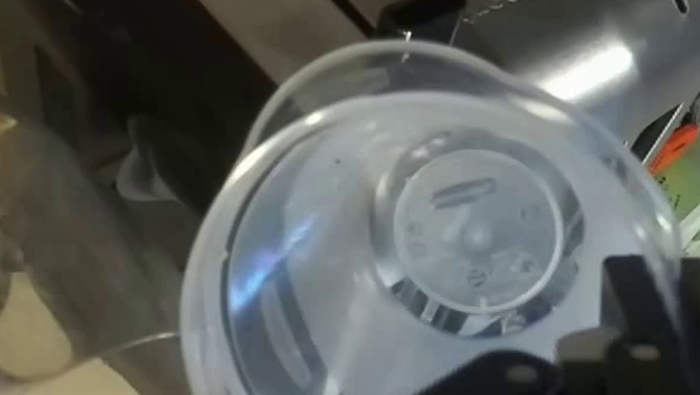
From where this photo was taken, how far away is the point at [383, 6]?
Approx. 308 mm
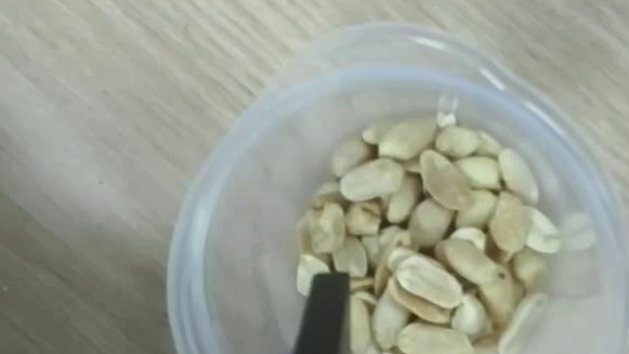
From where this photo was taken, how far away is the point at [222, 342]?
Approx. 174 mm
